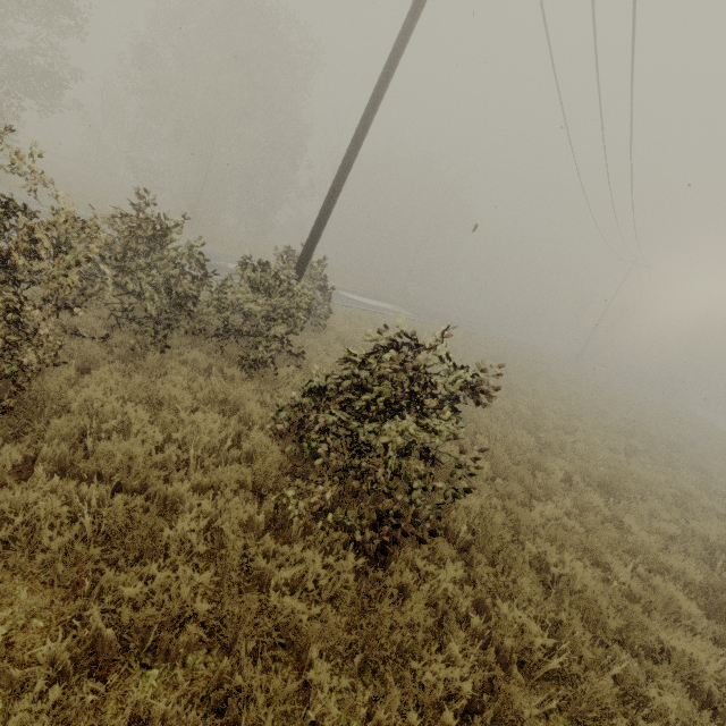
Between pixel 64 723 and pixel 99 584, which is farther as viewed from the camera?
pixel 99 584

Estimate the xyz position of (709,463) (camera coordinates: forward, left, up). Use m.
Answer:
(16.70, -15.95, -4.62)

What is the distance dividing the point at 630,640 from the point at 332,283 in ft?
81.5

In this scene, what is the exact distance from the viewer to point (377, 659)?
3432 mm

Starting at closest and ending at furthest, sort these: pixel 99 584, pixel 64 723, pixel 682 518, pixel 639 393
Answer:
pixel 64 723 < pixel 99 584 < pixel 682 518 < pixel 639 393

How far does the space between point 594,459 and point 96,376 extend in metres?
12.4

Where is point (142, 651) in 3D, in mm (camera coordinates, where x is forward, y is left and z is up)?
(3047, 1852, -2423)

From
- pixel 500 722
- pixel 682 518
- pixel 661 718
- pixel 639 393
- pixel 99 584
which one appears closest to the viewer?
pixel 99 584

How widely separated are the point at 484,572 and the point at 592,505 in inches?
186

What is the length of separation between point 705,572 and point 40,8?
1198 inches

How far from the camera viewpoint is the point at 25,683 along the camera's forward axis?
8.57 ft

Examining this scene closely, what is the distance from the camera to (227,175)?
25562 millimetres

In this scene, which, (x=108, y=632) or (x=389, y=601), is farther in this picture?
(x=389, y=601)

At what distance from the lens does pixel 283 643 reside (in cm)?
351

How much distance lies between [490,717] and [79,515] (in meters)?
4.41

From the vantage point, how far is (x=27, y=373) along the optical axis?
4457 mm

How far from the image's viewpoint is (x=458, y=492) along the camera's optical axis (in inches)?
186

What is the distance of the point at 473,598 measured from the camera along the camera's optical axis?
15.1ft

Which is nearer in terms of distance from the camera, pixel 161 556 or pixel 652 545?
pixel 161 556
